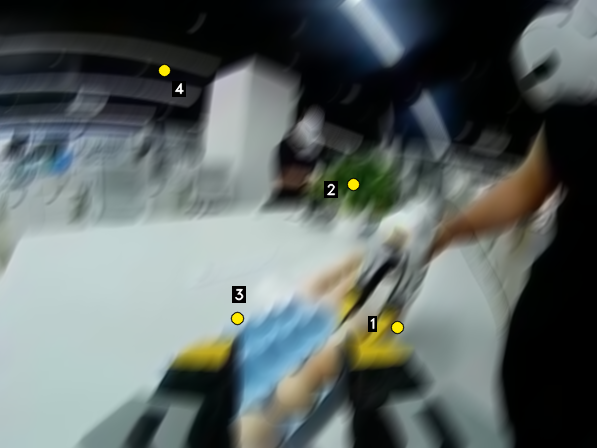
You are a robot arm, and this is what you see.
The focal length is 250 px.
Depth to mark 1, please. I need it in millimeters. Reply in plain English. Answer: Its depth is about 378 millimeters.
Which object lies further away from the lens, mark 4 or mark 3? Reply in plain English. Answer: Mark 4 is farther.
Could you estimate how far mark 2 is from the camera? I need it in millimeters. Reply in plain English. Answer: That's 945 millimeters.
